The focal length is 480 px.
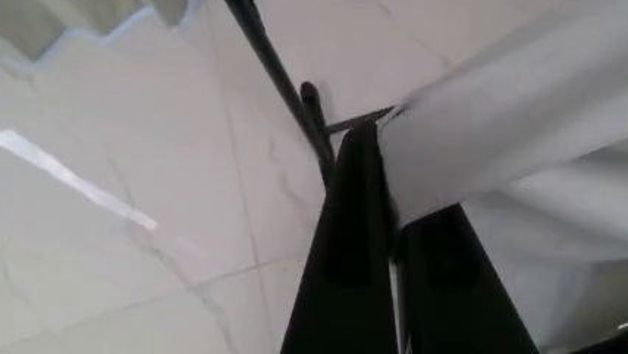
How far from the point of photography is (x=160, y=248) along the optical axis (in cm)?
103.2

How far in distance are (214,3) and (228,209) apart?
0.57 m

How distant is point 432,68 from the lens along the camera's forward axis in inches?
41.54

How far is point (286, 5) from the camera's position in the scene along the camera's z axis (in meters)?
1.20

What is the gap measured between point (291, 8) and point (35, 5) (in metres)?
0.63

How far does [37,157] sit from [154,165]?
1.041 feet

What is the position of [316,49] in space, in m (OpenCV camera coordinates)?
(0.006, -0.308, 1.137)

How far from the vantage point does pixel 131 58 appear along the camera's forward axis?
1.23 meters

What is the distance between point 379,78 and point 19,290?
908 mm

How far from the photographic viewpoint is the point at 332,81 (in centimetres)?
109.7

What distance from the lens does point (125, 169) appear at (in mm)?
1123

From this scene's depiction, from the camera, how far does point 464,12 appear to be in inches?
42.84

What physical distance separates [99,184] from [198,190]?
0.817 feet

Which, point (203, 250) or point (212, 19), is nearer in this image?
point (203, 250)

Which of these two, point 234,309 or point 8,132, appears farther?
point 8,132

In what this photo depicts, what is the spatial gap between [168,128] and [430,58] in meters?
0.63

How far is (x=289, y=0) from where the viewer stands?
1.20m

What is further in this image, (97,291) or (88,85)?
(88,85)

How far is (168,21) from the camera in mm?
1209

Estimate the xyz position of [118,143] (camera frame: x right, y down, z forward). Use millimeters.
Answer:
(-464, -82, 1154)

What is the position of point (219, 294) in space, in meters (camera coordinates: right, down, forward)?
(-0.186, 0.232, 0.971)
